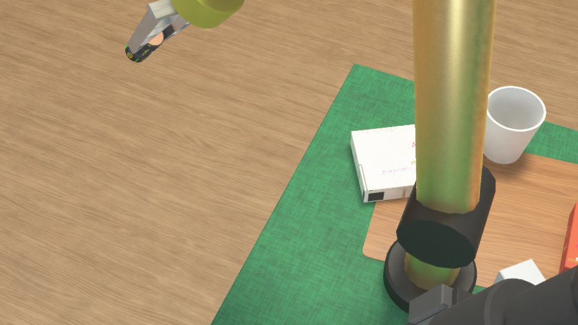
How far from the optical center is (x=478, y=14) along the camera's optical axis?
572 millimetres

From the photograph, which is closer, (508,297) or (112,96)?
(508,297)

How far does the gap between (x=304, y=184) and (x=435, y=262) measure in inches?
11.10

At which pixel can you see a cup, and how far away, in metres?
(513,115), 1.066 metres

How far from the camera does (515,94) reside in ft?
3.41

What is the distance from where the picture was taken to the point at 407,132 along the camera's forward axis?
1.06m

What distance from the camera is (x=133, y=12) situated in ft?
7.60

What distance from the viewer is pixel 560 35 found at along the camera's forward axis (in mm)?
2218

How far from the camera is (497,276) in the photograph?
92.0cm

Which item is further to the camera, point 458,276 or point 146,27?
point 458,276

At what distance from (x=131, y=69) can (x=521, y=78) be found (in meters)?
1.14

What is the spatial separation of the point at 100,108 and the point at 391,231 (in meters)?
1.30

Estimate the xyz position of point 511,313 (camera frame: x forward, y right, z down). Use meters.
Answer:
(0.377, 0.115, 0.078)

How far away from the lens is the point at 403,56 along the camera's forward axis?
85.69 inches

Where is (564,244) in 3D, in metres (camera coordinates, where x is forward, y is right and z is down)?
(0.981, 0.370, 0.110)

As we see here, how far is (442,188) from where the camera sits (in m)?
0.74

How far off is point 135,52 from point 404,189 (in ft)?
1.40

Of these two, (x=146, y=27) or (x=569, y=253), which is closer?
(x=146, y=27)
